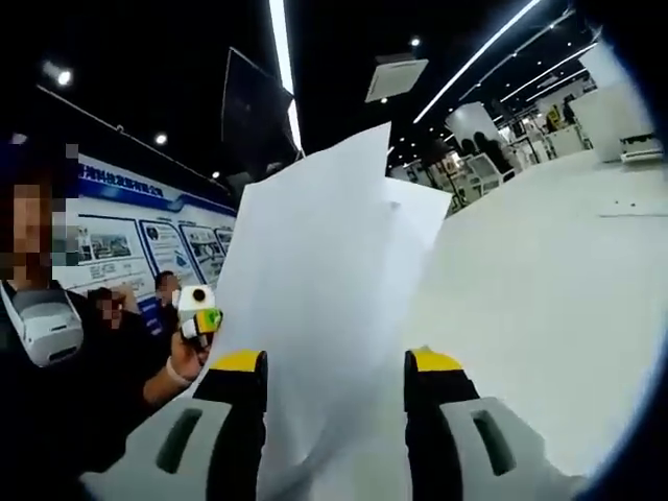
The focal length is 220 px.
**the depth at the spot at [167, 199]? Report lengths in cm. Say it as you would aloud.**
Two hundred nineteen centimetres.

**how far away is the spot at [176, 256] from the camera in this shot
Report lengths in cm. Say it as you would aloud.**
One hundred ninety-nine centimetres.

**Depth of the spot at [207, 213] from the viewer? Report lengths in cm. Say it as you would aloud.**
Three hundred thirty-two centimetres.

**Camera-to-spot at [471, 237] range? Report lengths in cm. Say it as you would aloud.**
Thirty-two centimetres.

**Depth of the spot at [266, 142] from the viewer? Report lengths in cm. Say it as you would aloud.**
Seventy-three centimetres.

